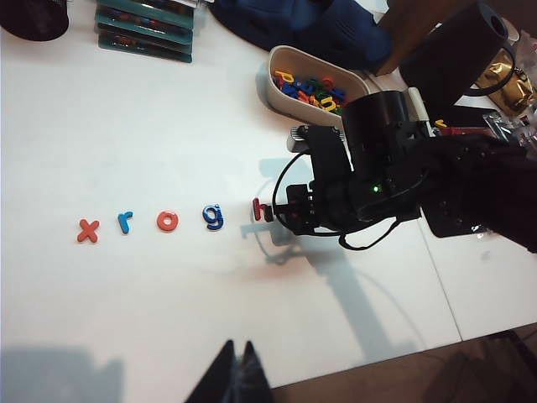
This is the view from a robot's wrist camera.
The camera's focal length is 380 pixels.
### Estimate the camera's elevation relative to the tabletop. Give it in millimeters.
~433 mm

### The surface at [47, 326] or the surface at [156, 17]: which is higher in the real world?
the surface at [156, 17]

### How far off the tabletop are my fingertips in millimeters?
~336 mm

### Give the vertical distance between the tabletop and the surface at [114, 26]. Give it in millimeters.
~25 mm

